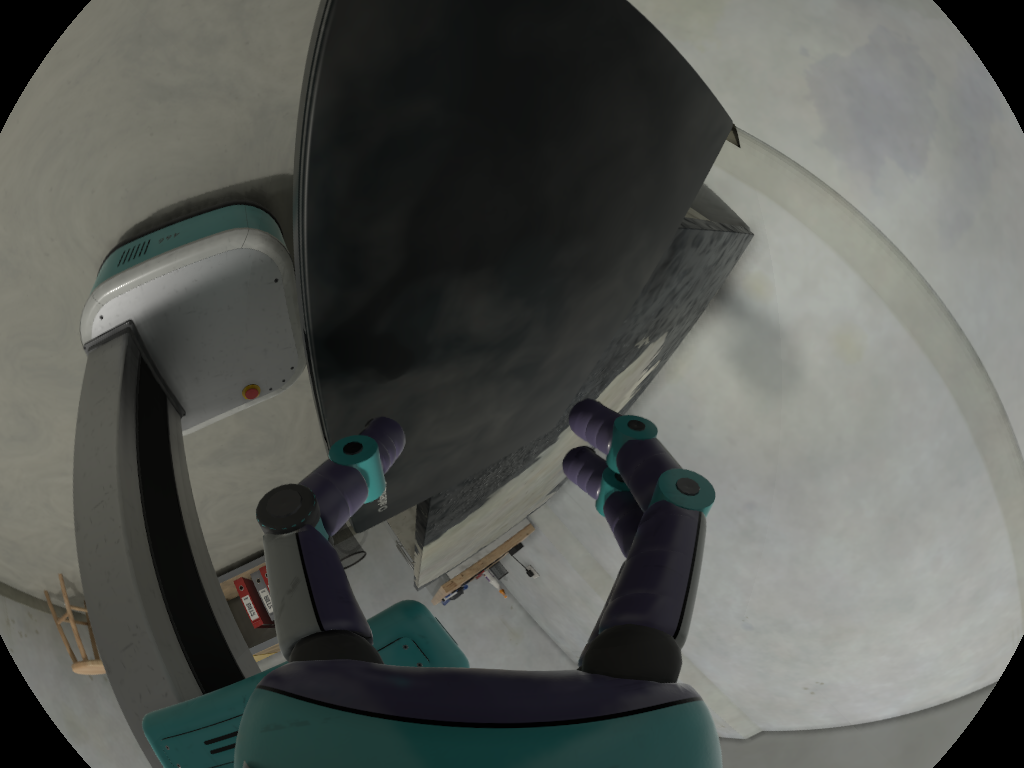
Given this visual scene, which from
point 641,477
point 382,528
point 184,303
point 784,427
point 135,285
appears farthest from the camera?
point 382,528

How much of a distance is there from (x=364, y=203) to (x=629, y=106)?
4.11 inches

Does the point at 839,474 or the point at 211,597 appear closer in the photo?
the point at 211,597

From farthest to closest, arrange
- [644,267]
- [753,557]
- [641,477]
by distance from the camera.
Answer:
1. [753,557]
2. [644,267]
3. [641,477]

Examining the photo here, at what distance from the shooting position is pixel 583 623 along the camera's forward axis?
59.72 inches

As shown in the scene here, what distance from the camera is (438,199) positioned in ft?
0.28

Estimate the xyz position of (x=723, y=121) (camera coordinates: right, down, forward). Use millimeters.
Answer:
(125, -156, 134)

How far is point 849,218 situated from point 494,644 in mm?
2656

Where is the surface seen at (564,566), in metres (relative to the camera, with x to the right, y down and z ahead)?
(0.243, 0.846, 1.427)

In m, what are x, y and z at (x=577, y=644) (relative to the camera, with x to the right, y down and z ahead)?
(0.409, 1.628, 1.691)

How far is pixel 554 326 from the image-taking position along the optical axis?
193mm

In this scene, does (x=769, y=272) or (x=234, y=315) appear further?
(x=769, y=272)

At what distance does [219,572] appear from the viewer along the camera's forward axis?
1346mm

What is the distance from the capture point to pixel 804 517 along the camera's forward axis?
59.2 cm

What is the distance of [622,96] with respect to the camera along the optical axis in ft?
0.30

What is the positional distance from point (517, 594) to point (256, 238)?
7.857ft

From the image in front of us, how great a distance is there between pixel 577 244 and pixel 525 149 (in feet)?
0.21

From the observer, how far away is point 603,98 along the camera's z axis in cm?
8.7

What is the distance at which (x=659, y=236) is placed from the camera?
19.3 centimetres

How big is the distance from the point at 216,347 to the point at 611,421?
0.73m

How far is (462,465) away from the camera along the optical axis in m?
0.27

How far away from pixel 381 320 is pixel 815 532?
101.4cm

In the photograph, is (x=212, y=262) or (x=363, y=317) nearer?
(x=363, y=317)
